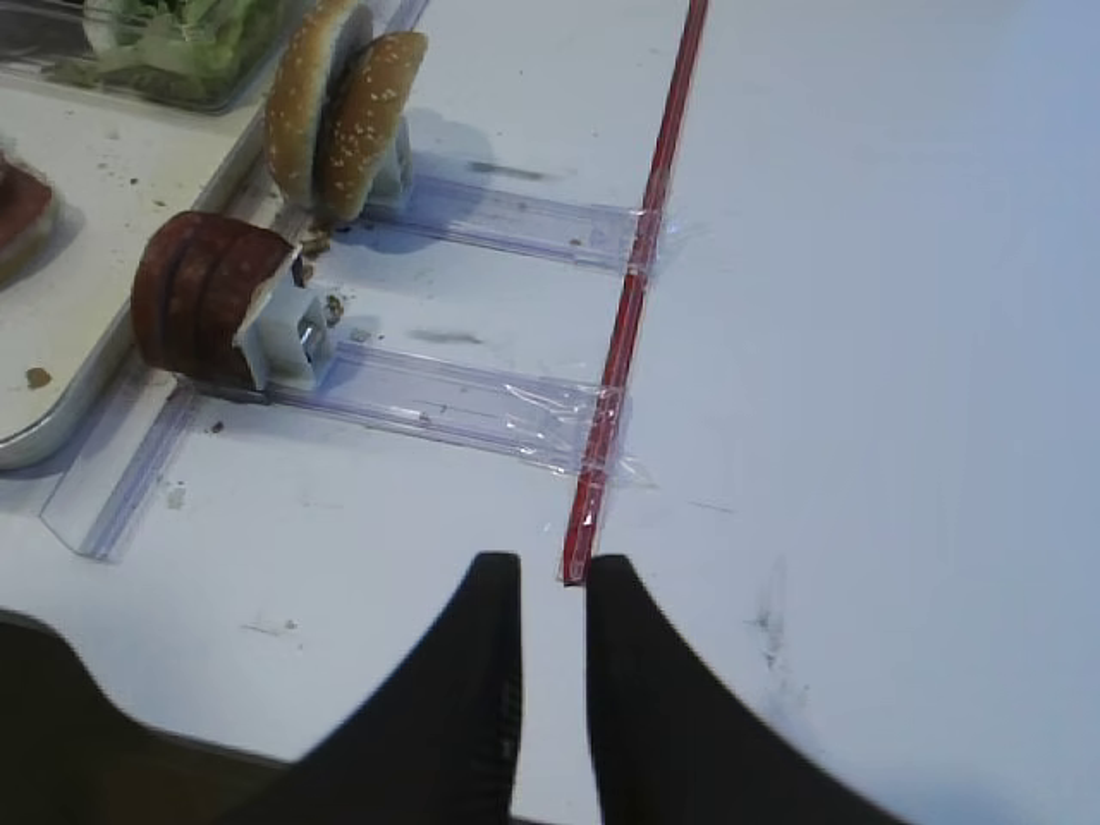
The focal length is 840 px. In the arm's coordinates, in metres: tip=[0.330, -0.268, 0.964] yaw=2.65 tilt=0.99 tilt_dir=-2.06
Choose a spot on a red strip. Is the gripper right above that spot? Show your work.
Red strip: pixel (645, 256)
Going straight down, the gripper lands at: (548, 810)
Gap right in the picture ≈ 0.044 m
Gap up in the picture ≈ 0.233 m
Picture right, in the arm's axes = (cos(yaw), sin(yaw)) = (cos(2.65), sin(2.65)) = (-0.882, 0.472)
Picture up, in the arm's axes = (-sin(yaw), cos(yaw)) = (-0.472, -0.882)
Move = gap right * picture right + gap up * picture up = 0.044 * (-0.882, 0.472) + 0.233 * (-0.472, -0.882) = (-0.149, -0.185) m
New position = tip + move = (0.330, -0.268) + (-0.149, -0.185) = (0.181, -0.453) m
Distance to move = sqrt((-0.149)^2 + (-0.185)^2) = 0.238 m
Lined up (within 0.02 m)? 0.238 >= 0.02, so no
